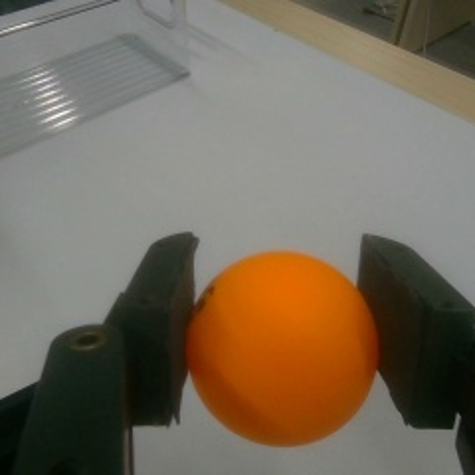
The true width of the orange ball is 4 cm.
